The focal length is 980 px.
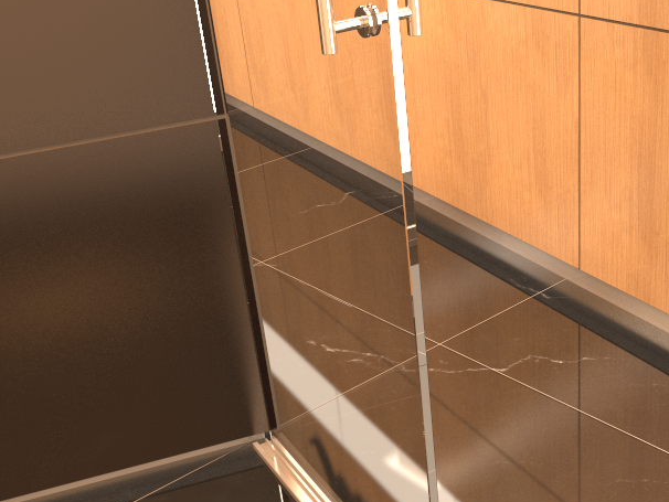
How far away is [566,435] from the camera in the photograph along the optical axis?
2567mm

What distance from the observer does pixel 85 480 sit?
2.61 m

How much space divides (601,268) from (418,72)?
3.80ft

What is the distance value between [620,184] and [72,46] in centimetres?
164

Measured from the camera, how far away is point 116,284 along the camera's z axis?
238 centimetres

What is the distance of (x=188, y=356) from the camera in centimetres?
250

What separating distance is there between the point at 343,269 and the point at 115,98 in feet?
2.40

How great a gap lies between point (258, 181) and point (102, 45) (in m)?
0.45

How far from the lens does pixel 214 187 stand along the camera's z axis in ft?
7.75

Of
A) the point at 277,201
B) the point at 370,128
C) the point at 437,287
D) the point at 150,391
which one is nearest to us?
the point at 370,128

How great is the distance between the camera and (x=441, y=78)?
370 cm

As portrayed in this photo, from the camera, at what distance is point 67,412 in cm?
247

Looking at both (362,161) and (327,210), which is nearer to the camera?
(362,161)

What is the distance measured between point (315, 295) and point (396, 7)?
2.47 feet

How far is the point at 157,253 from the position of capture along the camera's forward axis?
238 centimetres

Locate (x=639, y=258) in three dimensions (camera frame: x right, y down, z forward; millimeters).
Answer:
(925, 23, 2938)

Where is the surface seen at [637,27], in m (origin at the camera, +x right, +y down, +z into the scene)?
(0.83, -0.62, 2.70)

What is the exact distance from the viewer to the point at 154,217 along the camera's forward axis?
2.35 m

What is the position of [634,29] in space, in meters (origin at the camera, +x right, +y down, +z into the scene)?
(0.83, -0.61, 2.71)

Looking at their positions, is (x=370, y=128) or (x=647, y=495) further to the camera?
(x=647, y=495)

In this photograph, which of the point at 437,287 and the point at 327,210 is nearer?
the point at 327,210

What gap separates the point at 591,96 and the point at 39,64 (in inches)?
63.5

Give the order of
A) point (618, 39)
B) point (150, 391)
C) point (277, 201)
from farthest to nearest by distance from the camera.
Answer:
1. point (618, 39)
2. point (150, 391)
3. point (277, 201)
